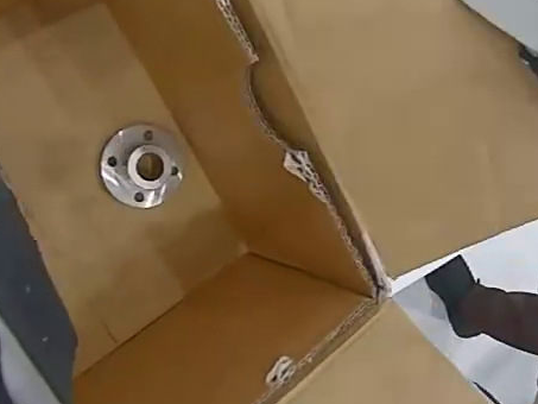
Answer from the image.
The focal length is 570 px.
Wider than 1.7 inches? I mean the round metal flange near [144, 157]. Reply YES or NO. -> YES
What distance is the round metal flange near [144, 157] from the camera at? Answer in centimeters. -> The camera is 36.8 centimeters from the round metal flange near [144, 157].
